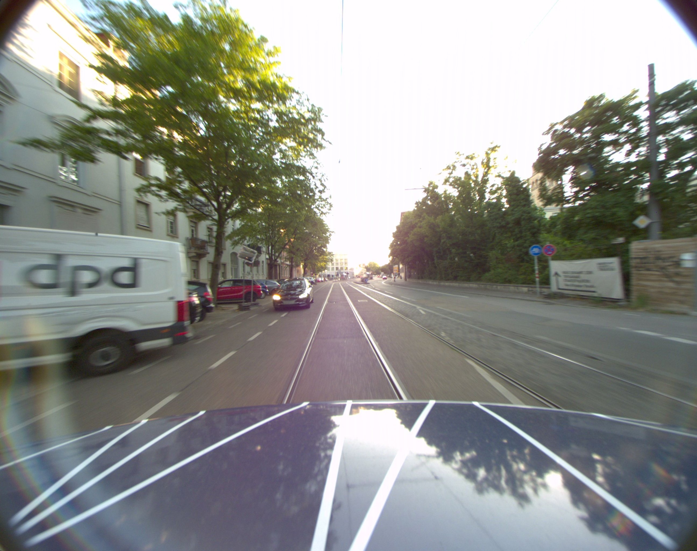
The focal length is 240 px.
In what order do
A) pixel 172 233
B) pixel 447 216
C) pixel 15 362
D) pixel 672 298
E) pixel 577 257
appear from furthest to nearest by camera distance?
1. pixel 447 216
2. pixel 172 233
3. pixel 577 257
4. pixel 672 298
5. pixel 15 362

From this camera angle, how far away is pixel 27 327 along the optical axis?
3.79m

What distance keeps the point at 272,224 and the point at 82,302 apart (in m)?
20.0

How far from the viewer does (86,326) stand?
4.19 metres

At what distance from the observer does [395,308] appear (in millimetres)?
12016

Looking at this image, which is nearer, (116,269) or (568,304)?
(116,269)

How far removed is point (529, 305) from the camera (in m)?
12.6

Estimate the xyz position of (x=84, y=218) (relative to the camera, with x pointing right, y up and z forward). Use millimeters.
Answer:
(-11952, 2674, 11040)

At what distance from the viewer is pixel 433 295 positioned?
1884 cm

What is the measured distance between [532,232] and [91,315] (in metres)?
21.6

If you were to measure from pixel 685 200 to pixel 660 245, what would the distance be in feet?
14.0

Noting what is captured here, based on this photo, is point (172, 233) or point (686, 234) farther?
point (172, 233)

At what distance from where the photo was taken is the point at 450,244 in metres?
22.4

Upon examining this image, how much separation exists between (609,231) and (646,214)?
52.8 inches

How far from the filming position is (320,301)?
54.8ft

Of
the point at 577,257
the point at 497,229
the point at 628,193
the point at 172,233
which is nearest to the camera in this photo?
the point at 628,193

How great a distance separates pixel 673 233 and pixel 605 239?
2.01 meters

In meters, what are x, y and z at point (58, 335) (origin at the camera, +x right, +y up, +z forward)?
(-4.76, -0.93, 4.00)

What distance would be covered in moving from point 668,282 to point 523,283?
9.32 meters

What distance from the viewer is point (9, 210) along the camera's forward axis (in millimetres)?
8529

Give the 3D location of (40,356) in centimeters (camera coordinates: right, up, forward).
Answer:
(-491, -124, 388)

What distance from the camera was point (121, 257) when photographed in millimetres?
4560

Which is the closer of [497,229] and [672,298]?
[672,298]
